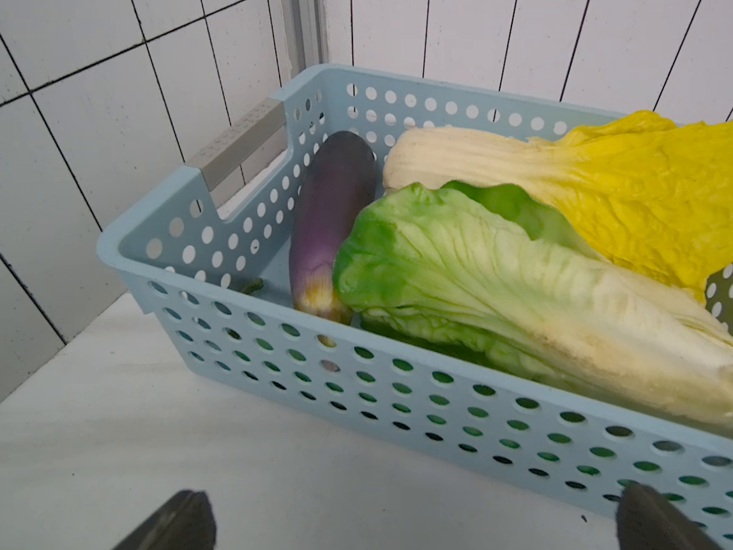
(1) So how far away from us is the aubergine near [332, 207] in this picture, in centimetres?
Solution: 23cm.
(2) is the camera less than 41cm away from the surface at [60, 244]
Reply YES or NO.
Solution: YES.
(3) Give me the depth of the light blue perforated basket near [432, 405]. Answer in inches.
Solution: 6in.
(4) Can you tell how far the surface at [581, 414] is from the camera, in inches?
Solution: 5in.
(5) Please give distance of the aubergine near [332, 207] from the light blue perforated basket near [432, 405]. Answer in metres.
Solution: 0.11m.
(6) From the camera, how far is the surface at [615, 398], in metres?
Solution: 0.14m.
